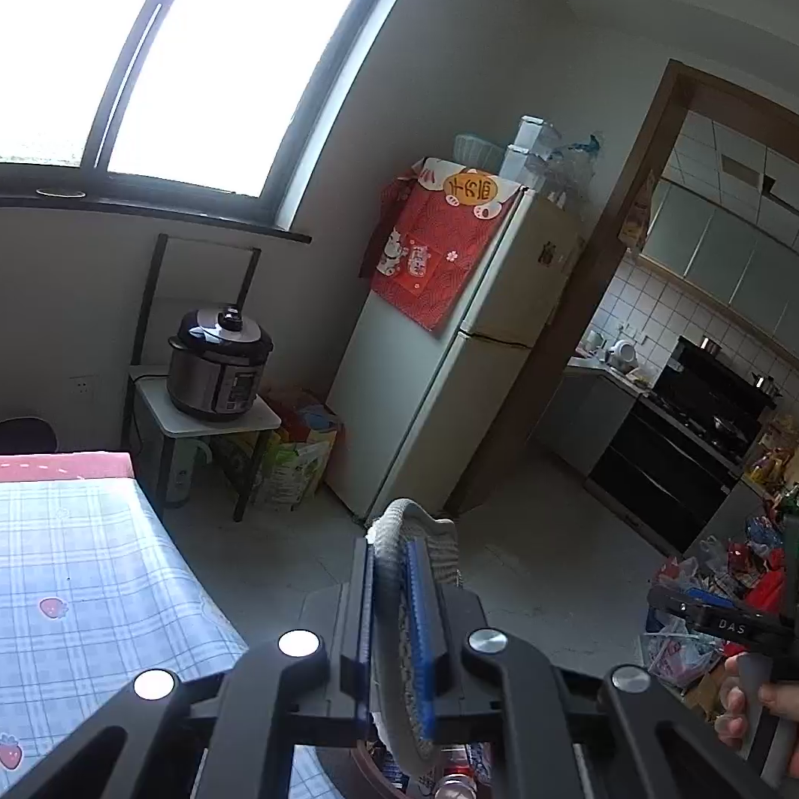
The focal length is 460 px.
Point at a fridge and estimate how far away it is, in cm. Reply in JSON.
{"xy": [414, 394], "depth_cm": 158.6}
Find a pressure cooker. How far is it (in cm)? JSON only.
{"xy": [222, 350], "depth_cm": 113.0}
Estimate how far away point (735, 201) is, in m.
2.105
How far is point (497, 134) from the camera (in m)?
1.713
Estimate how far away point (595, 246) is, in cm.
160.3
